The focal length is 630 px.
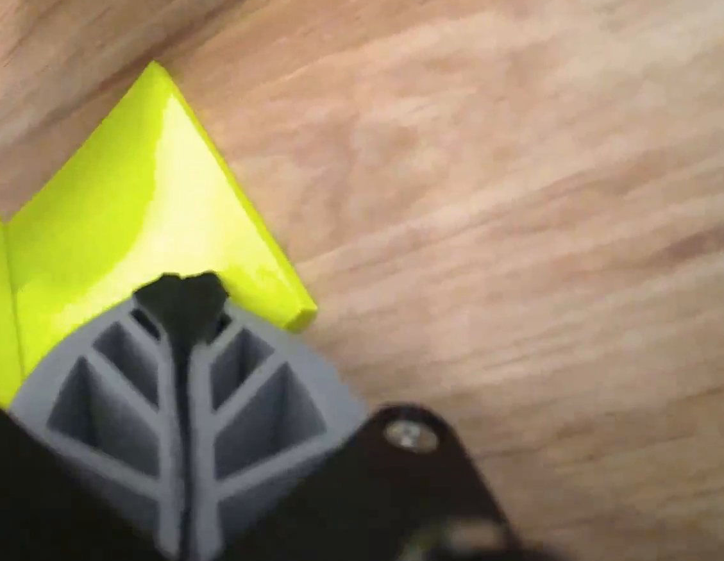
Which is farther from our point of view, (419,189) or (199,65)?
(199,65)

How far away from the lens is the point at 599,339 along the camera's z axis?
9.1 cm

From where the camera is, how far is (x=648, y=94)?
9.2 centimetres

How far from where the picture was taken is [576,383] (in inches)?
3.59

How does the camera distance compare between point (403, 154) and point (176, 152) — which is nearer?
point (403, 154)

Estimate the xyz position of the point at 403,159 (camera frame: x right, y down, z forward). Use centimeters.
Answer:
(0.8, -2.0, 10.9)

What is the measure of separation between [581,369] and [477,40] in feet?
0.177

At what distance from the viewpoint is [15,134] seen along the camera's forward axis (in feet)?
0.574

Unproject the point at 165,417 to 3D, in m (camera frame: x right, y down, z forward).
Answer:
(-0.024, 0.018, 0.080)

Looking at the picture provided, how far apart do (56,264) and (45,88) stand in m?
0.061

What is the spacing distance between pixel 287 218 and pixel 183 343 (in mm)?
32

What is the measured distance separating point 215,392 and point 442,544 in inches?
1.58

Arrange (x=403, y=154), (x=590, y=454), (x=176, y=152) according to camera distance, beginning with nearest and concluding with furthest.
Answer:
(x=590, y=454) → (x=403, y=154) → (x=176, y=152)

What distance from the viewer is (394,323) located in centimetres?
10.5

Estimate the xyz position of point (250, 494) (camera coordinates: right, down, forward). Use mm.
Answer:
(-11, 23, 70)

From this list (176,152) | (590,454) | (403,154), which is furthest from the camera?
(176,152)

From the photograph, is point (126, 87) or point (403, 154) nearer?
point (403, 154)

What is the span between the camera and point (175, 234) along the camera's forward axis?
0.135 m

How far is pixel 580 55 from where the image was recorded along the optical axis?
0.319ft

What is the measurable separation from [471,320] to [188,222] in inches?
2.50

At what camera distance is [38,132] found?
0.168m

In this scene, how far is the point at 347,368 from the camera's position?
107 millimetres

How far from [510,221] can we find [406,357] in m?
0.026
